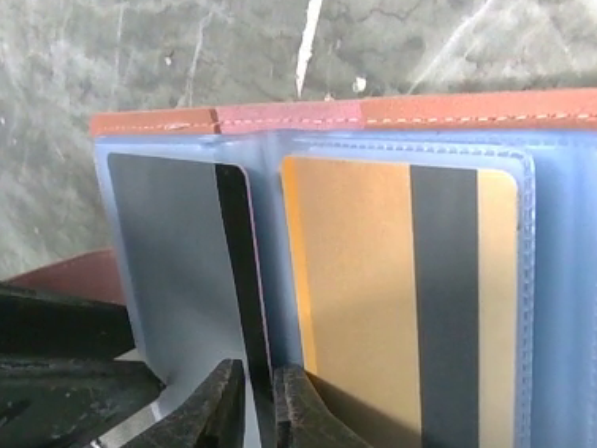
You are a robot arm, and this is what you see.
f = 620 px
State the distance between the gripper fingertips and the grey card at (163, 255).
42 mm
State the distance between the gripper fingertips and the blue sleeve at (574, 287).
79 mm
